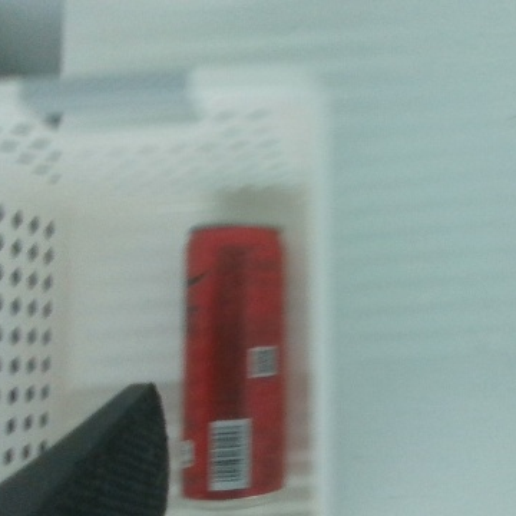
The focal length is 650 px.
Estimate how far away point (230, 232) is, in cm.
32.1
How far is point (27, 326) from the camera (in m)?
0.347
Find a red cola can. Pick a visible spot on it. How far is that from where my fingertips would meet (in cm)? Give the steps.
Where the fingertips would meet: at (371, 426), depth ≈ 11.9 cm
Red cola can: at (237, 379), depth ≈ 30.7 cm
Forward = object depth - fingertip depth = 30.7 - 11.9 = 18.8 cm
Right of the fingertips ≈ -5.7 cm
Down from the fingertips ≈ 2.6 cm
Total distance = √(forward² + right² + down²) = √(18.8² + (-5.7)² + 2.6²) = 19.8 cm
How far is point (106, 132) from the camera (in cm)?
29.8
